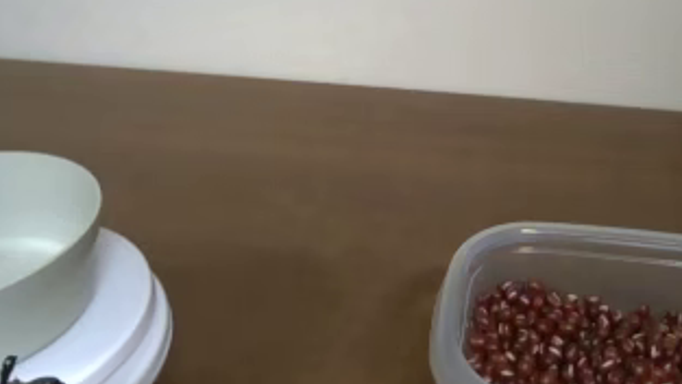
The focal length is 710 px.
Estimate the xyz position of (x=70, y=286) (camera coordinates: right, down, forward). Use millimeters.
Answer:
(-109, 38, 306)

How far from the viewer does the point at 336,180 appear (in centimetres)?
49.9

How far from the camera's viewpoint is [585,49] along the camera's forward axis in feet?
1.878

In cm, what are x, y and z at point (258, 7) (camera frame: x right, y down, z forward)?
(-7.1, -16.2, 62.7)

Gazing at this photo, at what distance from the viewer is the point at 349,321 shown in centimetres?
37.4

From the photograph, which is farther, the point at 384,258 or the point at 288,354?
the point at 384,258

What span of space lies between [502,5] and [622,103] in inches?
5.33

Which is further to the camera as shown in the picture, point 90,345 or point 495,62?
point 495,62

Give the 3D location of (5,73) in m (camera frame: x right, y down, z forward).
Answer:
(-0.304, -0.110, 0.682)

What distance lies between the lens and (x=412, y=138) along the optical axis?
54.8cm

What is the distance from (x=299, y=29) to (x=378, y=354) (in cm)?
35.8

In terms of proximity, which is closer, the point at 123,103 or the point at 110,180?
the point at 110,180

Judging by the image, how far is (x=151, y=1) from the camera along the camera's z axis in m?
0.649

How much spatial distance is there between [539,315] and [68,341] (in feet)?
0.644

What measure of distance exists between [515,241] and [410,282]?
0.342 feet

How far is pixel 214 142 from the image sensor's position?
1.805ft

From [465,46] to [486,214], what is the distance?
0.660 ft

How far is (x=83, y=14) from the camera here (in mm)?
673

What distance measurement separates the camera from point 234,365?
1.150 feet

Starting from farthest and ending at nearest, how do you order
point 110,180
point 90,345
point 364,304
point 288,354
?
point 110,180 → point 364,304 → point 288,354 → point 90,345

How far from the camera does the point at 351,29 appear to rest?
2.019 feet

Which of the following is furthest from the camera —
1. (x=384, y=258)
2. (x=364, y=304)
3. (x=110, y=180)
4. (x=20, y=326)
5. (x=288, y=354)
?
(x=110, y=180)

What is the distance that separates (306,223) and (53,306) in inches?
7.18
